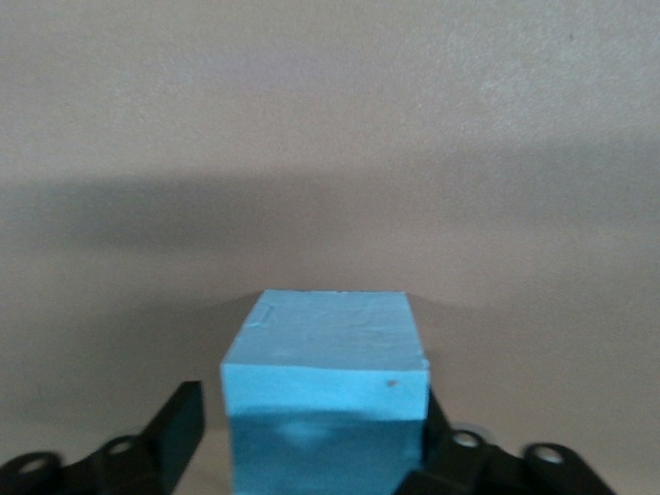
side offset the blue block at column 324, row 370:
right 0.8 cm
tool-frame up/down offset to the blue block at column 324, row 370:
up 3.1 cm
